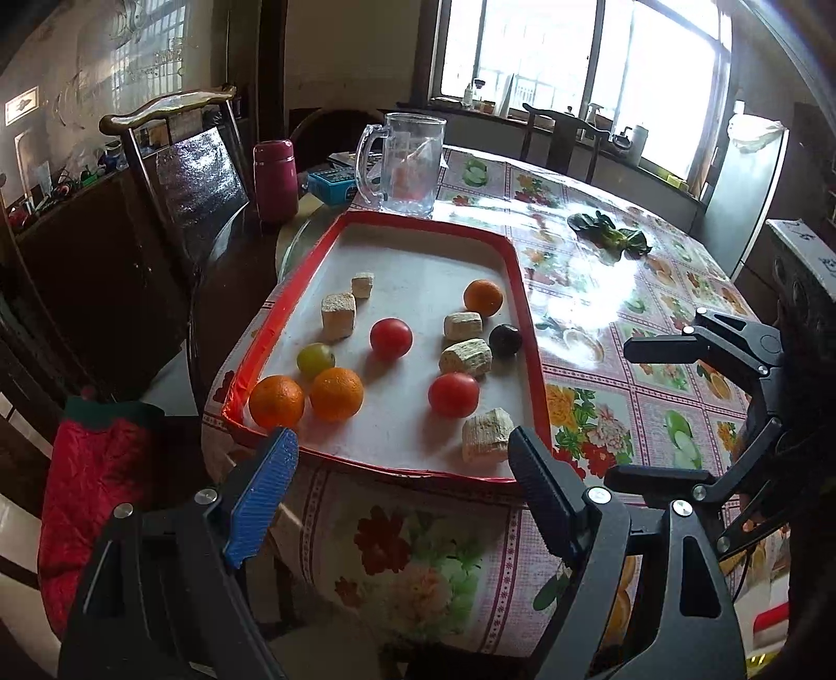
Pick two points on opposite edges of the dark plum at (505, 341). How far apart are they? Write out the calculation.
Physical span ≈ 3.0 cm
Edges: (497, 325), (513, 357)
Apparent span = √((513 − 497)² + (357 − 325)²) = 36 px
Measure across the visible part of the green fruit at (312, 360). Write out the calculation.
Physical span ≈ 2.8 cm
Edges: (298, 370), (331, 349)
Apparent span = √((331 − 298)² + (370 − 349)²) = 39 px
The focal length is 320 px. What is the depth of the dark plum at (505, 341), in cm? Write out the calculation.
Depth = focal length × physical span / apparent span = 320 × 3.0 / 36 = 26.7 cm
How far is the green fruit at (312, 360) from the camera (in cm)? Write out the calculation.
Depth = focal length × physical span / apparent span = 320 × 2.8 / 39 = 23.0 cm
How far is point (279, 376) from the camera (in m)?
0.195
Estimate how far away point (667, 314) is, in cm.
35.5
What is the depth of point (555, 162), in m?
1.288
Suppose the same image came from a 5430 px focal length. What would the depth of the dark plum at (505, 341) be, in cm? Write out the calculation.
Depth = focal length × physical span / apparent span = 5430 × 3.0 / 36 = 452.5 cm
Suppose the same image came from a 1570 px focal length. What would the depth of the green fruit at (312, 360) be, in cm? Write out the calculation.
Depth = focal length × physical span / apparent span = 1570 × 2.8 / 39 = 112.7 cm
